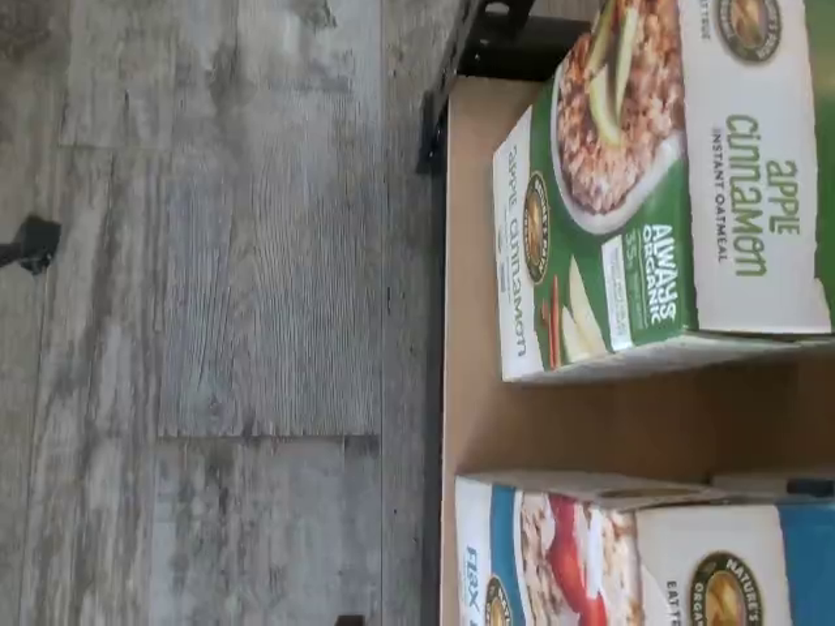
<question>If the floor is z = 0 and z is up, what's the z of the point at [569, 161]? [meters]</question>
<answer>~0.208 m</answer>
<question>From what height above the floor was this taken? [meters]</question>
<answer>~0.487 m</answer>
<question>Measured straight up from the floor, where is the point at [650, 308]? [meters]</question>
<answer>~0.264 m</answer>
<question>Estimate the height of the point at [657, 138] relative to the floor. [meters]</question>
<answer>~0.274 m</answer>
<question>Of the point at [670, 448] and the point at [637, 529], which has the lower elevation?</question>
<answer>The point at [670, 448]</answer>
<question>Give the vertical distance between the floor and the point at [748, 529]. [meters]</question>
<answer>~0.279 m</answer>
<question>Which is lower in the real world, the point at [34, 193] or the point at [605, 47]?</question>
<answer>The point at [34, 193]</answer>
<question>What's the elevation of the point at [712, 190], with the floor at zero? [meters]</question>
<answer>~0.281 m</answer>
